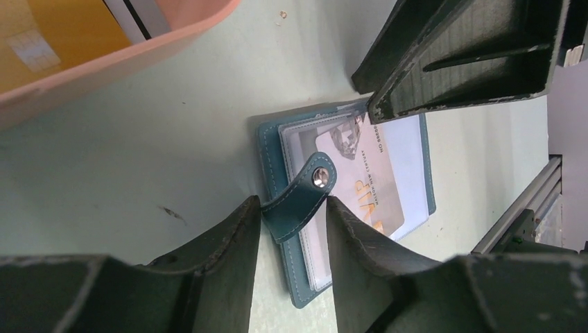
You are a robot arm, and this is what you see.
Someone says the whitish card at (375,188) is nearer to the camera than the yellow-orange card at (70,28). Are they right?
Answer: no
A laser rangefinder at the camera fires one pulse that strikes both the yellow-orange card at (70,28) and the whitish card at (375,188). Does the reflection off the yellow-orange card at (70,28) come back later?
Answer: no
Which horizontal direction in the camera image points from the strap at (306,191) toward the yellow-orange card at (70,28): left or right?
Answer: left
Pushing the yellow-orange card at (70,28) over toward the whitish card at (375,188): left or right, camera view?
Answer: right
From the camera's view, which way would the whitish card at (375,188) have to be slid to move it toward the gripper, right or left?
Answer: left
